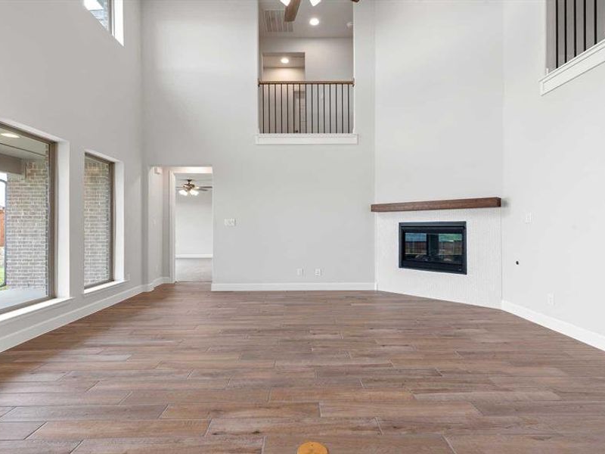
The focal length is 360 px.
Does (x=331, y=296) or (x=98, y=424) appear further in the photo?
(x=331, y=296)

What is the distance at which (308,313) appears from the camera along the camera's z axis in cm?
477

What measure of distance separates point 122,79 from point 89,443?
5.39 meters

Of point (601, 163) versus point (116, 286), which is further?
point (116, 286)

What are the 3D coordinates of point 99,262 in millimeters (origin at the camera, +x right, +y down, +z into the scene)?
(-3065, 532, 5377)

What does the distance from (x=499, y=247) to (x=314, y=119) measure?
4.57 metres

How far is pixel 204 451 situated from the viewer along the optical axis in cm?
187

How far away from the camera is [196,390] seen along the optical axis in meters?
2.54

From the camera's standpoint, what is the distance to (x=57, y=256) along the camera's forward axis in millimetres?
4315

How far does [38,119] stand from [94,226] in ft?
6.02

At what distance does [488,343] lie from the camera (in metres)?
3.56

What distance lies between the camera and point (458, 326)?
13.6 feet

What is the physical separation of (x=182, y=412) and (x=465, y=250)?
4.50 m

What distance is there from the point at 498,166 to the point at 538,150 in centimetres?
73

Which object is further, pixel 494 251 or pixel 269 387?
pixel 494 251

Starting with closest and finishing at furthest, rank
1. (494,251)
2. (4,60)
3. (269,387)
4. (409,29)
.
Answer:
(269,387), (4,60), (494,251), (409,29)

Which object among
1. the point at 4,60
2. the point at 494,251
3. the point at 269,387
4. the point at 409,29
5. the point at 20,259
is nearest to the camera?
the point at 269,387

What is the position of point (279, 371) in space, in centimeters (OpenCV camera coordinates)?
(-19, 116, 286)

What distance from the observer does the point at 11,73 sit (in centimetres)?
344

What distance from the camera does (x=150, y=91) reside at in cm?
644

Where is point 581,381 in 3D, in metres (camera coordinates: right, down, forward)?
(2.08, 1.16, 2.70)

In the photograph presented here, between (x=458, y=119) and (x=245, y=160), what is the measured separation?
3.58 m

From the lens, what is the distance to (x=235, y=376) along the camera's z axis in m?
2.77
